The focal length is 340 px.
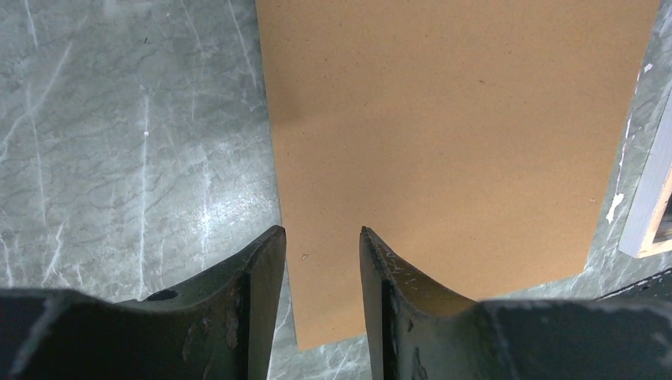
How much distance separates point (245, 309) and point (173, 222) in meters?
0.159

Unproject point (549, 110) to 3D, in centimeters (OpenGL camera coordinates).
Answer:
(17.1, 6.5, -27.0)

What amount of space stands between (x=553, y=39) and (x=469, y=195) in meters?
0.129

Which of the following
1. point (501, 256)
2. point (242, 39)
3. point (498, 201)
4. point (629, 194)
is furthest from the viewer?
point (629, 194)

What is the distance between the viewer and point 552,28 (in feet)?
0.801

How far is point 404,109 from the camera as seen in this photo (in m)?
0.235

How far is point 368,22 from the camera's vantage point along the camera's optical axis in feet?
0.680

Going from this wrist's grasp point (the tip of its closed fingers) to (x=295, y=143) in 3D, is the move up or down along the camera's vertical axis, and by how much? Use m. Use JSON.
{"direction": "up", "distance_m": 0.049}

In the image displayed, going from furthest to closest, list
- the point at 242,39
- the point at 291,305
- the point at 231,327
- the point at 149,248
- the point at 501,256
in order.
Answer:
the point at 501,256
the point at 291,305
the point at 149,248
the point at 242,39
the point at 231,327

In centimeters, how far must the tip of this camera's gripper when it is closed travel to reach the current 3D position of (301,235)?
10.2

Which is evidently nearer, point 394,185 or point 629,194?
point 394,185

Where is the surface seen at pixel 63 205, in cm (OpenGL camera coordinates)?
(-15.8, -0.8, -19.6)

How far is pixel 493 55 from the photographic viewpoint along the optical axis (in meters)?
0.239

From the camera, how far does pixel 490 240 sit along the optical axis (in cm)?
30.4

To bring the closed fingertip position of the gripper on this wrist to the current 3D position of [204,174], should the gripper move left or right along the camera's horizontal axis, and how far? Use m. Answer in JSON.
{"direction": "left", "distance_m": 0.075}

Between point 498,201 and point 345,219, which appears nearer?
point 345,219

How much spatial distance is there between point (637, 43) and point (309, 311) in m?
0.340

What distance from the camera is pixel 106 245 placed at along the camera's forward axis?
21.2cm

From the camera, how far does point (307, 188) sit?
23.6 centimetres

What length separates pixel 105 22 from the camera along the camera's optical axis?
171 mm

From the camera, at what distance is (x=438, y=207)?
27.4cm

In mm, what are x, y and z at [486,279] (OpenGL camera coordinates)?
(142, -82, -321)

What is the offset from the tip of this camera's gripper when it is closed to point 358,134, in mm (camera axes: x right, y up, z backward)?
(22, 56, -83)

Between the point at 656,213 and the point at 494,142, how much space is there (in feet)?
0.751

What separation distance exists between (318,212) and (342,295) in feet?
0.265

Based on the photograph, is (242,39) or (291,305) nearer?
(242,39)

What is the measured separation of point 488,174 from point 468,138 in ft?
0.130
